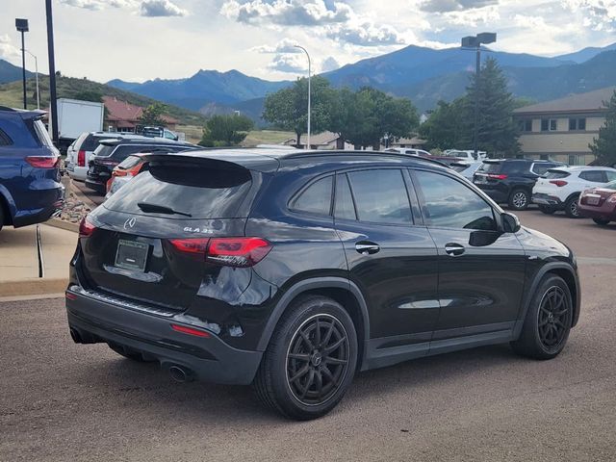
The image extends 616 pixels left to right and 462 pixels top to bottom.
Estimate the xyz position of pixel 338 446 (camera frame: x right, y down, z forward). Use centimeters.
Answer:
(18, 126, 424)

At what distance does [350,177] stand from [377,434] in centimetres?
175

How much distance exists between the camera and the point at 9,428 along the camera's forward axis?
4.25 m

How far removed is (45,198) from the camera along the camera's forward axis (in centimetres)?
1034

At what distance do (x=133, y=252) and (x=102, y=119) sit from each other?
41.5 m

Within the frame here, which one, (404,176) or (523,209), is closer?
(404,176)

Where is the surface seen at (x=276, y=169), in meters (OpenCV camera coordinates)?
(-0.20, -0.39, 4.69)

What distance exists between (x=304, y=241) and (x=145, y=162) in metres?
1.46

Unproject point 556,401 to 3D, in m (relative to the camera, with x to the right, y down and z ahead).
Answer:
(1.79, 1.23, 5.22)

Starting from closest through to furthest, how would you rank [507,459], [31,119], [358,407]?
[507,459], [358,407], [31,119]

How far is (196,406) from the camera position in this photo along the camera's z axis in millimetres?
4777

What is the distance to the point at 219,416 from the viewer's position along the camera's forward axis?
4.62m

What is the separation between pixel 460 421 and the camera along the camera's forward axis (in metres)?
4.72

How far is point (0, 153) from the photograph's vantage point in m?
9.94

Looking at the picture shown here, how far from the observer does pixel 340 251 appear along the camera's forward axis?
4684 millimetres

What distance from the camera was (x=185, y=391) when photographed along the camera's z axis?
16.6 feet

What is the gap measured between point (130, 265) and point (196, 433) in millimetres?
1129

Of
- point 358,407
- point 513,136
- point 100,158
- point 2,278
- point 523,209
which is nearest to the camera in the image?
point 358,407

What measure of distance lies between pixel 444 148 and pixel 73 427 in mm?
76589

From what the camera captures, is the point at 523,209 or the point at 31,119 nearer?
the point at 31,119

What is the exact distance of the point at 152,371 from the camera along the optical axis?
5.48 m

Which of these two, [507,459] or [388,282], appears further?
[388,282]

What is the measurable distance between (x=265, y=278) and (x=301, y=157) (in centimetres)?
104
